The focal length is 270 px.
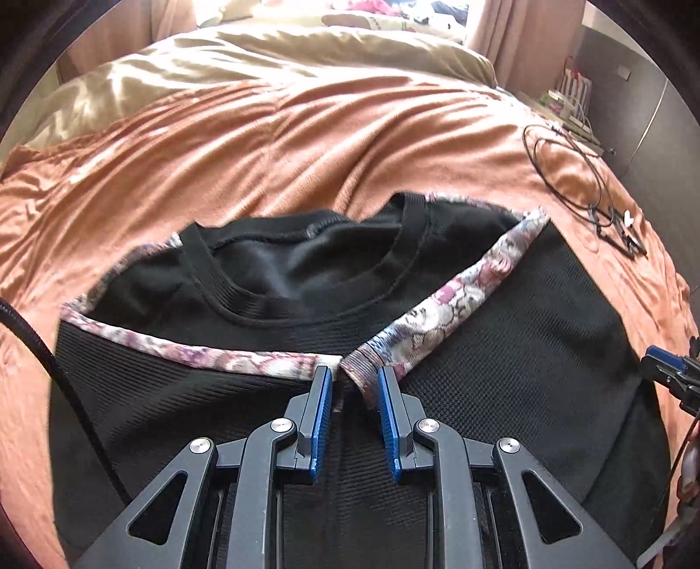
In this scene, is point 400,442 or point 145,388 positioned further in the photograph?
point 145,388

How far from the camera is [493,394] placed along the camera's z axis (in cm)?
14.2

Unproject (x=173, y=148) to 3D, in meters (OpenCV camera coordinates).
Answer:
(-0.204, -0.177, 0.220)

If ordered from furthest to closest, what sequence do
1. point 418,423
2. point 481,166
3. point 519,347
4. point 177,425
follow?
point 481,166 > point 519,347 > point 177,425 > point 418,423

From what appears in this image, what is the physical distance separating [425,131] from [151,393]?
1.185 feet

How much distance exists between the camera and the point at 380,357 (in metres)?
0.141

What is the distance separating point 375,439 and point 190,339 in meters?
0.124

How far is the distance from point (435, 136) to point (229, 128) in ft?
0.798

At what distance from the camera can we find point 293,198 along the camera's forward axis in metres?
0.209

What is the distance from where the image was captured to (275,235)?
189mm

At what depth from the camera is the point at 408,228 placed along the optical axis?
0.186 m

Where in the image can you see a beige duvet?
[262, 65]

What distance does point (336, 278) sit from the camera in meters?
0.176

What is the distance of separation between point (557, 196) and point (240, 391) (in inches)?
16.54

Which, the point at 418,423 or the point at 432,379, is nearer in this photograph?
the point at 418,423

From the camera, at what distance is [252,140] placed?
9.30 inches

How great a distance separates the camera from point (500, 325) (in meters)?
0.166

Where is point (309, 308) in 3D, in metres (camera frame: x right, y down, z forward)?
(-0.025, 0.003, 0.162)

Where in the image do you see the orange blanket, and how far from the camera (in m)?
[306,145], 0.243 m
